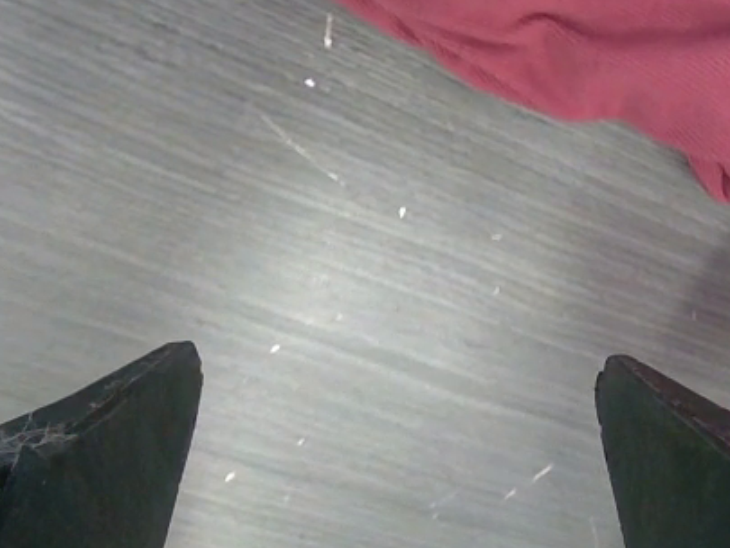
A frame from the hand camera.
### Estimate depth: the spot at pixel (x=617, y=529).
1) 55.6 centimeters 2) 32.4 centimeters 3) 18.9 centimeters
2)

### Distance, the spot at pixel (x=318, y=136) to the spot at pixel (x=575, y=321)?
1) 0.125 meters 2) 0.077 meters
1)

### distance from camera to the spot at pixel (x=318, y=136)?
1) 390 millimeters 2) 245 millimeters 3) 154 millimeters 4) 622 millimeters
2)

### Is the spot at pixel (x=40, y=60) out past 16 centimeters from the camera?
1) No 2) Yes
2)

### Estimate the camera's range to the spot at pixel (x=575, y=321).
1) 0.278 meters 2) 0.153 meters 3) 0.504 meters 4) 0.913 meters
1)

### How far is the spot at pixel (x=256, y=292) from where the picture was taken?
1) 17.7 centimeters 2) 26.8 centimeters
2)

